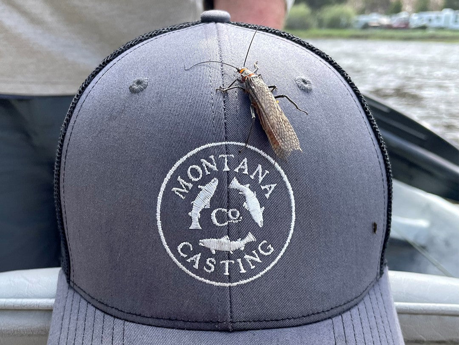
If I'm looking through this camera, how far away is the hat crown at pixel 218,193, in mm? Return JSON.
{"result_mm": 326}
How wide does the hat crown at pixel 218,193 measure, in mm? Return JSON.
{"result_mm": 166}
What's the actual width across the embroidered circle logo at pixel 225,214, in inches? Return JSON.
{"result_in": 2.6}
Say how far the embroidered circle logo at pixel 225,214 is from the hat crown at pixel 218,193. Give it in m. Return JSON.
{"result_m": 0.011}
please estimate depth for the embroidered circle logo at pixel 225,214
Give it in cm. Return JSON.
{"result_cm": 32.8}
